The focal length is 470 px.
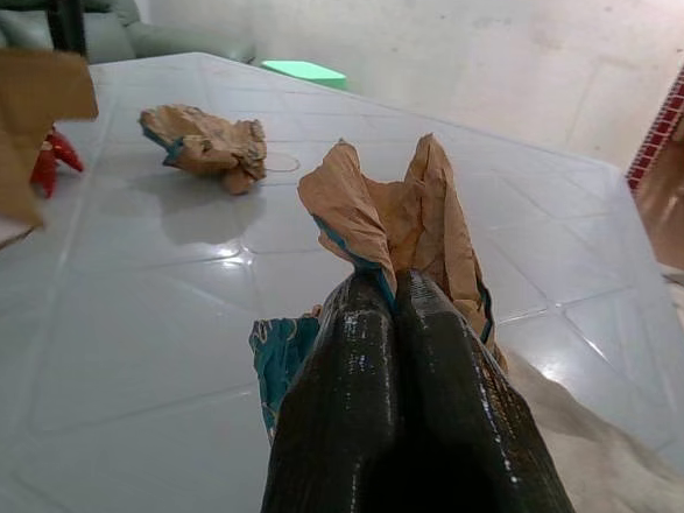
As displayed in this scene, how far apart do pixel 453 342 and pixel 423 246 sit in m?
0.058

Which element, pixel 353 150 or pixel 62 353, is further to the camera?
pixel 62 353

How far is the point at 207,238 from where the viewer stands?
0.335 metres

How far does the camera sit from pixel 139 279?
0.281m

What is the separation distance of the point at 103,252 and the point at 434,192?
0.802ft

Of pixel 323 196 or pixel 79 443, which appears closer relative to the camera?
pixel 323 196

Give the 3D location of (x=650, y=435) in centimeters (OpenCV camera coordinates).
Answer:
(16.2, 9.4, 24.8)

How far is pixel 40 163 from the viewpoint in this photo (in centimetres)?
33.6

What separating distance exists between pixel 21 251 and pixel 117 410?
0.143m

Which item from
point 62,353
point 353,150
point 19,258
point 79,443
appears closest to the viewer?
point 353,150

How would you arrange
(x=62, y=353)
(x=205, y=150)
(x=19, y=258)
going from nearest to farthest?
(x=62, y=353), (x=19, y=258), (x=205, y=150)

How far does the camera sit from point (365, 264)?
3.91 inches

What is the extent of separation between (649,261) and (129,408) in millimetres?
455

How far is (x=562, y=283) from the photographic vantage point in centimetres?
37.4

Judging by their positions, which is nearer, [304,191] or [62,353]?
[304,191]

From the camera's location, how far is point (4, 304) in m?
0.245

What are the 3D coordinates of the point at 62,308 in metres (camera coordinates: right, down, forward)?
(-0.148, 0.028, 0.250)

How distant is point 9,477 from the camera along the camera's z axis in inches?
6.84

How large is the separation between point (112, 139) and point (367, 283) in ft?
1.461

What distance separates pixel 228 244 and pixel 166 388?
13.5cm

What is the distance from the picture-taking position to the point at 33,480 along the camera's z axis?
0.570 ft

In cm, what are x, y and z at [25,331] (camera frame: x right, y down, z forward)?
(-15.7, 3.7, 23.2)

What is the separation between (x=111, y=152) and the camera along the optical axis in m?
0.432
